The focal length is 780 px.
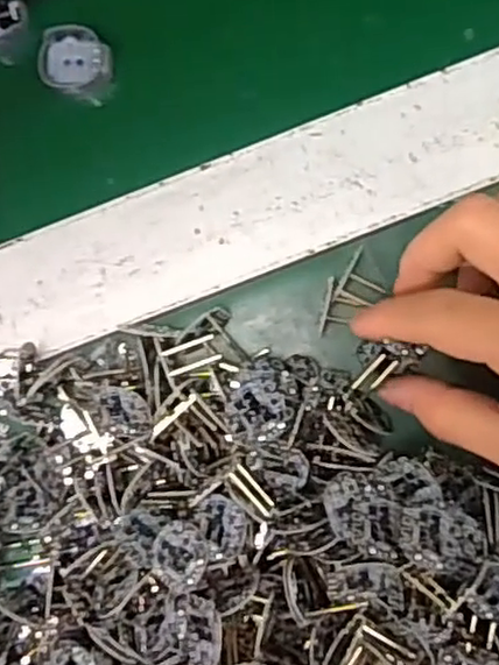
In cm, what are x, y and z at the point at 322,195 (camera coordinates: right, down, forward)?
(2.9, -5.5, 31.1)

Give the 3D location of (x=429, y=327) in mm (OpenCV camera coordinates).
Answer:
(59, -2, 251)

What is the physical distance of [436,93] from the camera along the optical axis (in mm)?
306

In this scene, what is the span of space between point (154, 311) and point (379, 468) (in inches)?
4.29

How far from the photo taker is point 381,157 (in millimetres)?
308

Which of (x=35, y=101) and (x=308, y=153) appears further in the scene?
(x=35, y=101)

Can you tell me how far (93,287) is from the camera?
32.0 centimetres

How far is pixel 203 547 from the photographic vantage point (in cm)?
27.7

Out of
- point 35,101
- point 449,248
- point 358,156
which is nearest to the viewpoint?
point 449,248

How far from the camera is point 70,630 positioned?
0.301 m

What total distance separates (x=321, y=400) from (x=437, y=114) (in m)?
0.122

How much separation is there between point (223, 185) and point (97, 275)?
6.2 cm

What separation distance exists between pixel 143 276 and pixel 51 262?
3.8 centimetres

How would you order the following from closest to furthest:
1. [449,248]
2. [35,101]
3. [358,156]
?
[449,248] → [358,156] → [35,101]

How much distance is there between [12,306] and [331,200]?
136mm

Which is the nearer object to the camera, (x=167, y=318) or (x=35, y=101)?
(x=167, y=318)

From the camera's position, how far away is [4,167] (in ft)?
1.226

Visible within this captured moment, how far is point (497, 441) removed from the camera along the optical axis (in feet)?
0.847

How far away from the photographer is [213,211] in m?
0.315

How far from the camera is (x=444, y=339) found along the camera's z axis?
249 mm

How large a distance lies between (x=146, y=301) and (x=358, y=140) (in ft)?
0.349

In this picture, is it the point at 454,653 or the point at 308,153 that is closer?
the point at 454,653

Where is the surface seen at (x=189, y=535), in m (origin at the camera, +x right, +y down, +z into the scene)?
(-0.021, 0.072, 0.280)
